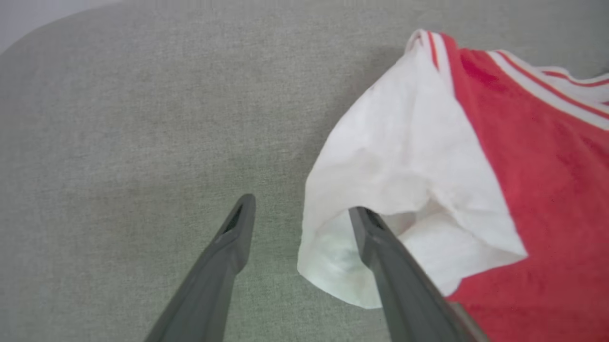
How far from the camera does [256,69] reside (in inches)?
6.59

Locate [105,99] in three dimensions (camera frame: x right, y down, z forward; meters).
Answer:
(-0.143, -0.048, 0.163)

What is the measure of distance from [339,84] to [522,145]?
119mm

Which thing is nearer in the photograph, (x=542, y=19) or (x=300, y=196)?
(x=300, y=196)

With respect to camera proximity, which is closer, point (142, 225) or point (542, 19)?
point (142, 225)

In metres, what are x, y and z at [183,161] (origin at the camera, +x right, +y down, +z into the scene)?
(-0.079, -0.002, 0.153)

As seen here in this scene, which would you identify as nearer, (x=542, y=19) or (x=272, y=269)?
(x=272, y=269)

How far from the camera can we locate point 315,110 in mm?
160

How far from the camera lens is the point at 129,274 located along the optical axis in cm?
14.0

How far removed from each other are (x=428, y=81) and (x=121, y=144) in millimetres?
201

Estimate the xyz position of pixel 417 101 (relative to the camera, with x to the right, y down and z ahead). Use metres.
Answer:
(0.064, -0.035, 0.128)

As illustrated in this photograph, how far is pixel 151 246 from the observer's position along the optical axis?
0.14 metres

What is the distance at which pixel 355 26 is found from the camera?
0.18m

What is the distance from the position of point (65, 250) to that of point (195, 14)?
192 mm

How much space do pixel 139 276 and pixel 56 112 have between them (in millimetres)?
136

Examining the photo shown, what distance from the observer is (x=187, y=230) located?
0.14 meters

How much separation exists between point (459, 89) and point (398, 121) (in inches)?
1.81

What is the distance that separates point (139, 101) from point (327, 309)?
0.615 feet

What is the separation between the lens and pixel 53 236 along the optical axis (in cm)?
14.4

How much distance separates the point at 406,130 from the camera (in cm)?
12.5

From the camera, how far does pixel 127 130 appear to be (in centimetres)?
15.8
